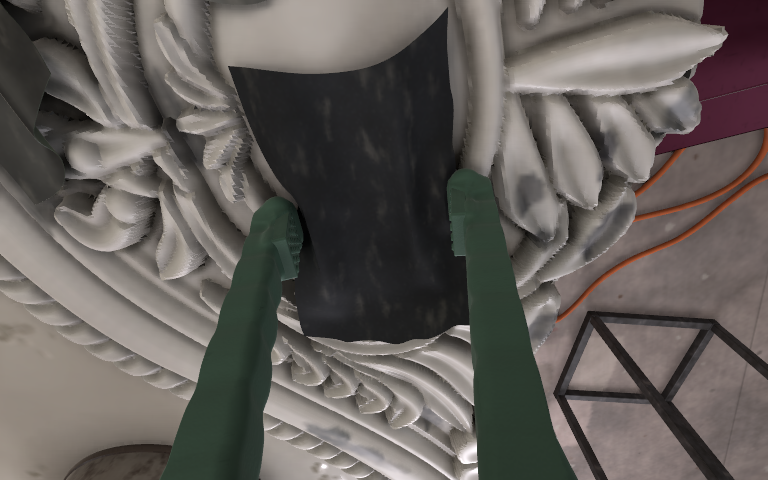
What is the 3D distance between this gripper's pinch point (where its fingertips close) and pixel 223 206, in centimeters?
7.6

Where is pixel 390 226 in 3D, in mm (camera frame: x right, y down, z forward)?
(3, -6, 181)

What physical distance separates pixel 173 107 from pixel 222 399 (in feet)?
0.46

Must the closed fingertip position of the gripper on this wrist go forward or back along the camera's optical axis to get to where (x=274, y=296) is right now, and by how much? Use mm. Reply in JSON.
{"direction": "back", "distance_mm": 50}

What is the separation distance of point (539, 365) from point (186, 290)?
4.140 ft

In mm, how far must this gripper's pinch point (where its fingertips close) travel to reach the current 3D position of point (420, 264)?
36

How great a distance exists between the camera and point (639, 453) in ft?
4.77

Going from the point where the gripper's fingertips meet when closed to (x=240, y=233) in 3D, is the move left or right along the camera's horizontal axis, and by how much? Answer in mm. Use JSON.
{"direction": "left", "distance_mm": 69}

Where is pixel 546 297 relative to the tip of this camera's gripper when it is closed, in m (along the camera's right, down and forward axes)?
(0.091, 0.045, 0.027)

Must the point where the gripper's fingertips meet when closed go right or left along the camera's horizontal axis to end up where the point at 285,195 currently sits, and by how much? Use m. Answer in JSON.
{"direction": "left", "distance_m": 0.042}

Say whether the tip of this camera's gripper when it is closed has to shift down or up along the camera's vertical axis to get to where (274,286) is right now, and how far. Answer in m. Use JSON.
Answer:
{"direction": "down", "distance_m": 0.029}

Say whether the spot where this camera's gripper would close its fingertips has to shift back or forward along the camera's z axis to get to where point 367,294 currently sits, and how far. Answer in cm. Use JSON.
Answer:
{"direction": "forward", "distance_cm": 2.5}

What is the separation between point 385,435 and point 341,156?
195mm

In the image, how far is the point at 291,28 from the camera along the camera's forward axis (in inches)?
5.65

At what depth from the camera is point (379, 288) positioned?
0.20m

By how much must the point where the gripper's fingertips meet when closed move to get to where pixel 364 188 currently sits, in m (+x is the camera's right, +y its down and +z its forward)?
(-0.004, -0.009, -0.001)

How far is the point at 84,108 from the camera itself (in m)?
0.16

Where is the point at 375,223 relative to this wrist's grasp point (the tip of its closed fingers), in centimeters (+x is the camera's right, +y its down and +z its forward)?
(0.1, 0.6, 0.7)

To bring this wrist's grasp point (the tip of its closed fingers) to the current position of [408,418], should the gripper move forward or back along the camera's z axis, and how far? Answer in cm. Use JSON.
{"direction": "forward", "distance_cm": 7.2}

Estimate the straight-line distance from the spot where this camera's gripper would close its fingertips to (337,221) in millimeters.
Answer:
17
